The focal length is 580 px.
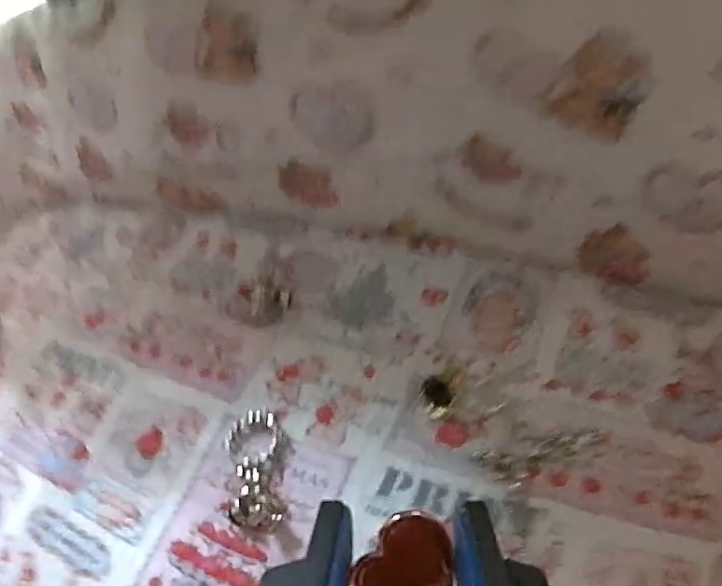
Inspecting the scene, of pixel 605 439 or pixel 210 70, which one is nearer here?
pixel 605 439

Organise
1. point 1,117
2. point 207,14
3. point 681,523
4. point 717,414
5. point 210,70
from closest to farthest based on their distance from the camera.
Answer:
point 681,523
point 717,414
point 207,14
point 210,70
point 1,117

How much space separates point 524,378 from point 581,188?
0.07m

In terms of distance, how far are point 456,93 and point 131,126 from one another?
16.1 cm

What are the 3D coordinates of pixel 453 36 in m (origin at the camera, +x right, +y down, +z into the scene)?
(0.027, -0.081, 0.165)

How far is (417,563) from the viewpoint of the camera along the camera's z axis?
0.11 meters

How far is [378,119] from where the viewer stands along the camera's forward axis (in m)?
0.20

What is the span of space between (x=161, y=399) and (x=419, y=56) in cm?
15.8

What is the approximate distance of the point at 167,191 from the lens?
0.28 meters

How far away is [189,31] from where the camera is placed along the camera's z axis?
0.655 feet

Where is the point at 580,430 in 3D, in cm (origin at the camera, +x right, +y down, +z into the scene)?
(7.2, 4.4, 17.4)

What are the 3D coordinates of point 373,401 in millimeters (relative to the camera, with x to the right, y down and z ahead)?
(4, 38, 198)

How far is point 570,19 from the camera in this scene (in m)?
0.14

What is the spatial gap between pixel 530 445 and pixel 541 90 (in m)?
0.11

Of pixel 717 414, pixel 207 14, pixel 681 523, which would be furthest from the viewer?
pixel 207 14

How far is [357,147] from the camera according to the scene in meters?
0.22

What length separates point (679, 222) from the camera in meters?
0.18

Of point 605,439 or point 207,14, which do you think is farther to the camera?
point 207,14

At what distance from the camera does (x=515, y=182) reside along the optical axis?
7.87 inches

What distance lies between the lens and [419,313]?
22.0 cm

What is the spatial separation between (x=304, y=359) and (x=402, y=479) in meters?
0.06

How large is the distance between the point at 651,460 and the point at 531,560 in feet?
0.17
